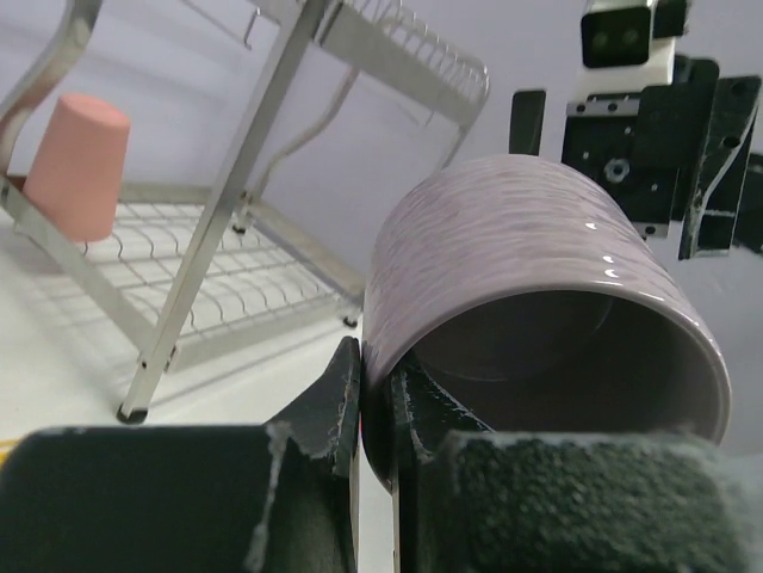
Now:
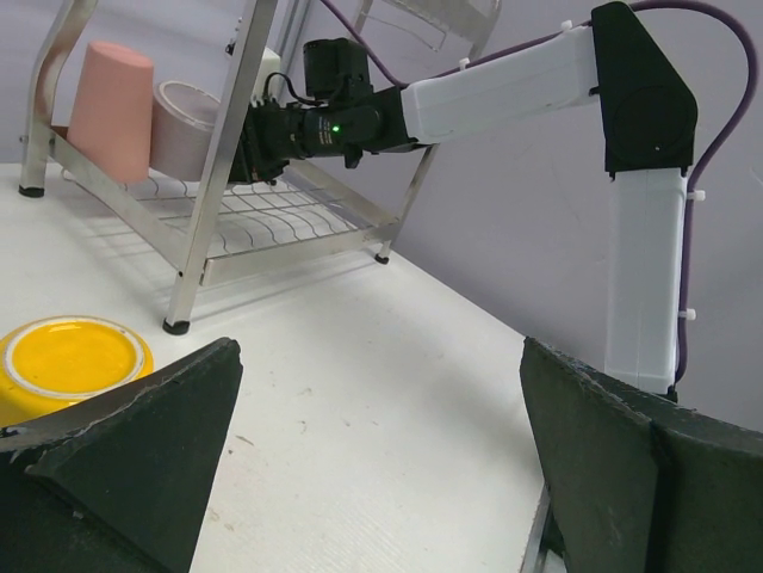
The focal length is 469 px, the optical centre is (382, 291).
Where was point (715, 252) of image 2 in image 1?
hidden
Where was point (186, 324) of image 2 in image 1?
[143, 413]
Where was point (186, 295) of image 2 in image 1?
[148, 384]
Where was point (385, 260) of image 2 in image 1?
[354, 324]
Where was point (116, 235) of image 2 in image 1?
[69, 298]
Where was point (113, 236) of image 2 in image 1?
[66, 300]
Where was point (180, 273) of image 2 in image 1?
[144, 363]
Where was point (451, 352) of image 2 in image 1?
hidden
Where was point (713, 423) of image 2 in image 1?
on the gripper
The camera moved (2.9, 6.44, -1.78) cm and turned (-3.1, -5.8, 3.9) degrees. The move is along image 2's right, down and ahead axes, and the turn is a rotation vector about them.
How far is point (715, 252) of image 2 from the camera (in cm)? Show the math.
In image 1: hidden, so can't triangulate
Depth ≈ 63.9 cm
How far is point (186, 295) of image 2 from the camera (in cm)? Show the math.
In image 1: (148, 384)
Lens distortion: small
Without the rotation = (148, 384) rotated by (3.1, 5.8, -3.9) degrees = (212, 368)
Parallax in y = 368 - 295 = 73 px
Pixels from centre = 368 - 291 = 77 px
Depth = (focal length · move down - pixels from centre · move ahead) / parallax = (469 · 6.44 - 77 · (-1.78)) / 73 = (3020.36 - (-137.06)) / 73 = 3157.42 / 73 = 43.3 cm
